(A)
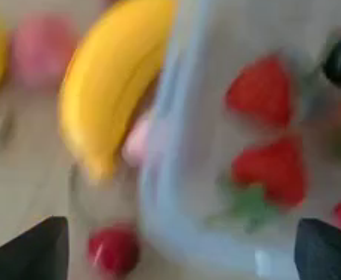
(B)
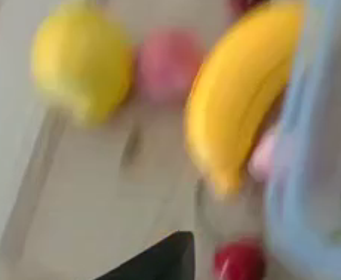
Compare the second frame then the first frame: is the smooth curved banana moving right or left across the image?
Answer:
left
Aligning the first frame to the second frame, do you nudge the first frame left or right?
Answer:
right
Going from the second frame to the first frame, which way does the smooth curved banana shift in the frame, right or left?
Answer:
left
